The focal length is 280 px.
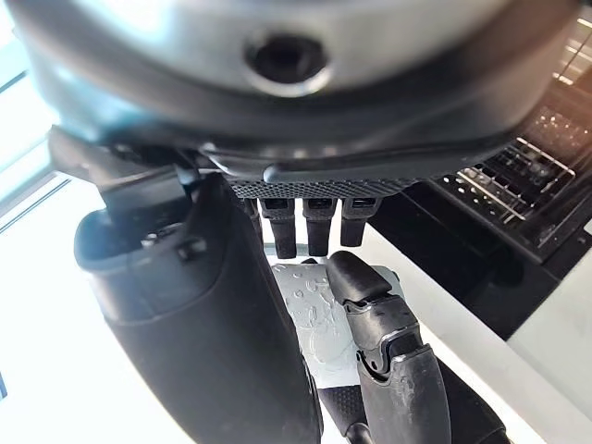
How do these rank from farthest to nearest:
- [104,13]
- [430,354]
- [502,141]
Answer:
1. [430,354]
2. [502,141]
3. [104,13]

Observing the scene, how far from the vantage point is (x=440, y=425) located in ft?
0.368

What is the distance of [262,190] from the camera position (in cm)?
8.6

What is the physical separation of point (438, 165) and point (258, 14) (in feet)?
0.145

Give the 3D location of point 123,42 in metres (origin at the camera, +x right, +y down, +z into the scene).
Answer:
(-0.025, -0.028, 0.040)

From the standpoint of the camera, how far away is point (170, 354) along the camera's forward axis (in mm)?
60

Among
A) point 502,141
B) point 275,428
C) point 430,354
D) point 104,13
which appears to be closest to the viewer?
point 104,13

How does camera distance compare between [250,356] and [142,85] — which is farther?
[250,356]

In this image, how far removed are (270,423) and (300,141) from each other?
76 mm

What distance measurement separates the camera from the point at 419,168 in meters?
0.061

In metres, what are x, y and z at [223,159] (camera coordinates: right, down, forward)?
(-0.014, -0.014, 0.055)

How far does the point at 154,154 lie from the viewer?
0.175 feet

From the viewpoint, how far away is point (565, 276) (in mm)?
268

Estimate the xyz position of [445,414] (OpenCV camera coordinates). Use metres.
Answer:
(0.061, 0.074, 0.113)

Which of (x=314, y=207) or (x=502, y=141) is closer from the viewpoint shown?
(x=502, y=141)

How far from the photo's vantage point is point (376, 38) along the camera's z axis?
41 mm

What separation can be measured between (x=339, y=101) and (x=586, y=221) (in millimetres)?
389

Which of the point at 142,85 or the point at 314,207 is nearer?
the point at 142,85

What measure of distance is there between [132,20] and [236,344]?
6.3 centimetres

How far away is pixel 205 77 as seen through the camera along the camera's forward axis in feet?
0.145

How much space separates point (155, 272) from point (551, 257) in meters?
0.367

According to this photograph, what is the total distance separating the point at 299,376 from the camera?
0.088 metres

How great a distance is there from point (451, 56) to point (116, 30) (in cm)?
5.0
